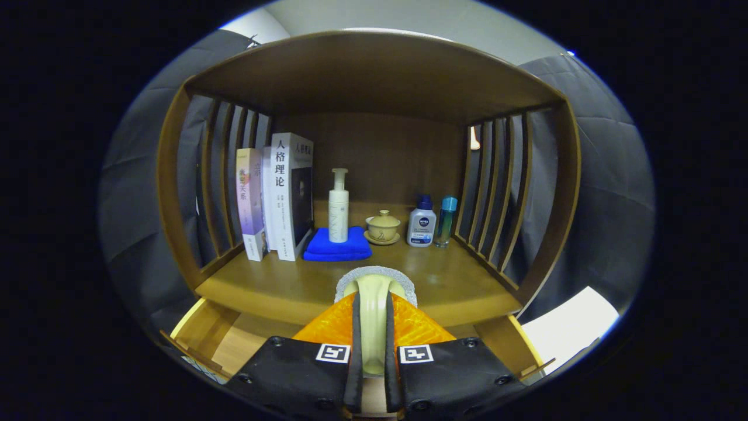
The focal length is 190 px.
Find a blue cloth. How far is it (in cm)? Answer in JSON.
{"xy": [323, 250], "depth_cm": 33.9}
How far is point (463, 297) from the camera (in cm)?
25.1
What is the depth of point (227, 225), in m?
0.276
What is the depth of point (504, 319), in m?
0.211
